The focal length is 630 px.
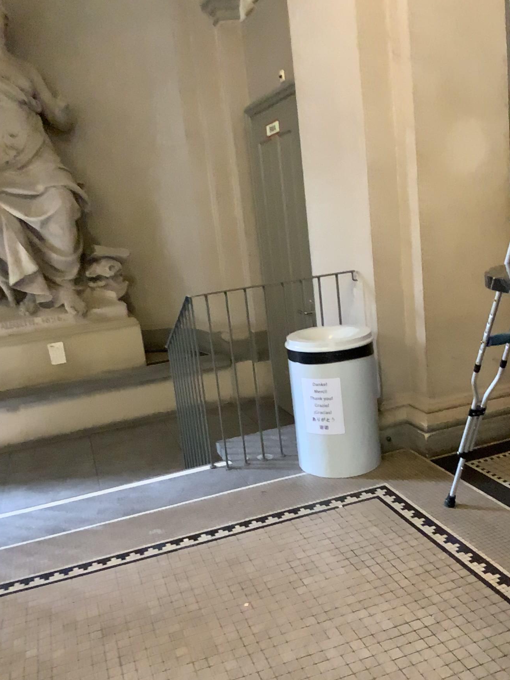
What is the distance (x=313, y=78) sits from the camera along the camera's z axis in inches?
142

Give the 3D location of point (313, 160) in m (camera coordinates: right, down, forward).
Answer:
(0.34, -1.05, 3.70)

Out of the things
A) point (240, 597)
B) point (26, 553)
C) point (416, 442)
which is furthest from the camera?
point (416, 442)

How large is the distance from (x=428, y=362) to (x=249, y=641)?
6.02 feet

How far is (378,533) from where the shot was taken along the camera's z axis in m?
2.64

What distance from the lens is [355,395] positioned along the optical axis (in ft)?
10.4

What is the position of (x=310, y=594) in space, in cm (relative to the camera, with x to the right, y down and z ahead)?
(20, 93, 227)

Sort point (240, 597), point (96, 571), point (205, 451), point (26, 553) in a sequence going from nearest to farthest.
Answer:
point (240, 597), point (96, 571), point (26, 553), point (205, 451)

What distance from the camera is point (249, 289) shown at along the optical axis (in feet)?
11.4

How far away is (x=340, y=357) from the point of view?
308cm

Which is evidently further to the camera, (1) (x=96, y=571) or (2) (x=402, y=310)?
(2) (x=402, y=310)

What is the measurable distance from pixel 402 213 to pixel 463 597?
1920 mm

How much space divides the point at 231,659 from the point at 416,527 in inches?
40.4

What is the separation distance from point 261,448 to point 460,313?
1349 millimetres

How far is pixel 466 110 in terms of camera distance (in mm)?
3184

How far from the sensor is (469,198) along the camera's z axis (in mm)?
3280

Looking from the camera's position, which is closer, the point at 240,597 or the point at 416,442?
the point at 240,597

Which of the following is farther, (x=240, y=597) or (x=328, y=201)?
(x=328, y=201)

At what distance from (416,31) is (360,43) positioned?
28cm

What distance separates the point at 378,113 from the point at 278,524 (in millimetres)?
2105

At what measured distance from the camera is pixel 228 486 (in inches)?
130

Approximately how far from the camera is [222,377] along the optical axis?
136 inches

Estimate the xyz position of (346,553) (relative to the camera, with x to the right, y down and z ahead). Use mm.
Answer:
(367, 862, 2517)
